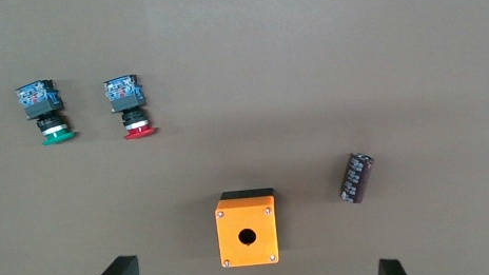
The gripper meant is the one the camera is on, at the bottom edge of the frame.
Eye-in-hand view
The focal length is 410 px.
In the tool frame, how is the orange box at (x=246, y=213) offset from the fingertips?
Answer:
left: 3.9 centimeters; down: 9.2 centimeters; forward: 32.8 centimeters
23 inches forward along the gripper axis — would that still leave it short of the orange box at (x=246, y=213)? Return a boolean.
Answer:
false
